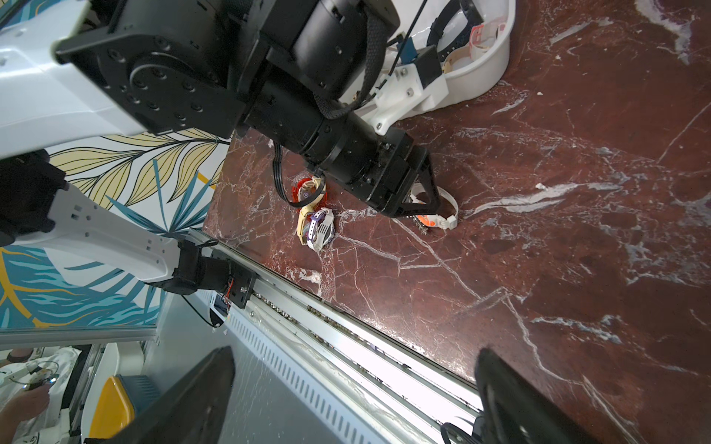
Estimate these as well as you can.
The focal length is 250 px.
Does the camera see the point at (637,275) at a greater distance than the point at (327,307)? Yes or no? no
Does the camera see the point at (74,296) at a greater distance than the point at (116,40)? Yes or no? yes
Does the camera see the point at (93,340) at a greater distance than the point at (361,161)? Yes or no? yes
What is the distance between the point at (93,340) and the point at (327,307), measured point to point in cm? 68.6
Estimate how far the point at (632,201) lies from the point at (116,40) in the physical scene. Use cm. 37.3
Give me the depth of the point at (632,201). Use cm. 21.3
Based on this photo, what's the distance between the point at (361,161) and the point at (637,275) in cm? 24.0
